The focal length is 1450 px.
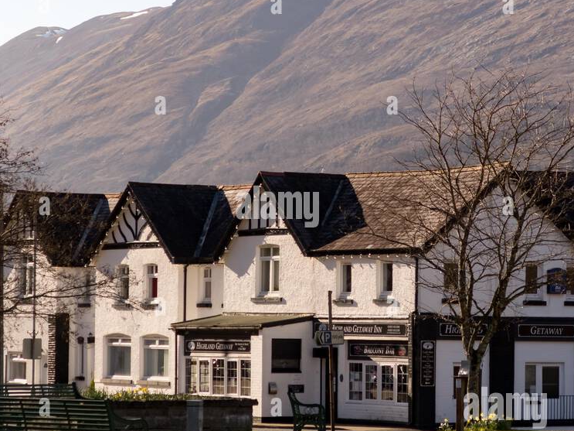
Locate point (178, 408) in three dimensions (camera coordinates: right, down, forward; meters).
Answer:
(-2.40, 4.26, 31.97)

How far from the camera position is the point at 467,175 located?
5211 cm

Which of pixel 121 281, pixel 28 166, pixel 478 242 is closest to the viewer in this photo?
pixel 28 166

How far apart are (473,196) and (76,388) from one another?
17.1 meters

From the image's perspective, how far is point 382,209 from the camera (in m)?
53.5

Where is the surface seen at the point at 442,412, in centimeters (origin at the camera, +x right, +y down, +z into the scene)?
(534, 677, 4992)

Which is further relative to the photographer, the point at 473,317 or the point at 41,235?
the point at 41,235

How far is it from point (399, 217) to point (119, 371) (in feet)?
56.9

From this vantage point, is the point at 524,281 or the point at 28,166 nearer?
the point at 28,166

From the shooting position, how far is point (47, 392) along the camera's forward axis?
3483 centimetres

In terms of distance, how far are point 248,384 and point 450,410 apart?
25.4 feet

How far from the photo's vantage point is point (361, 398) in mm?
52061

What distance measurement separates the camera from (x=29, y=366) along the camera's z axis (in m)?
65.0

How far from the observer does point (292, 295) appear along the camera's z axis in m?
55.0

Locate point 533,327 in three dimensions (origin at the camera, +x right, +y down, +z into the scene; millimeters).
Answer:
(8813, 4007, 52025)

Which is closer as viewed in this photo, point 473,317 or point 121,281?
point 473,317

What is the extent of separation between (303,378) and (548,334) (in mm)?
9049

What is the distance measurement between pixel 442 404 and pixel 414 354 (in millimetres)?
1969

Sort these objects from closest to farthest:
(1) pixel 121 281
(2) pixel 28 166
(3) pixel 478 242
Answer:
1. (2) pixel 28 166
2. (3) pixel 478 242
3. (1) pixel 121 281

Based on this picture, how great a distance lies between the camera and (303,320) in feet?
175

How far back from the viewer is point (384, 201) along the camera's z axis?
53513mm

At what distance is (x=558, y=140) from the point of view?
161ft

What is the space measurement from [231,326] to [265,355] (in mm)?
1878
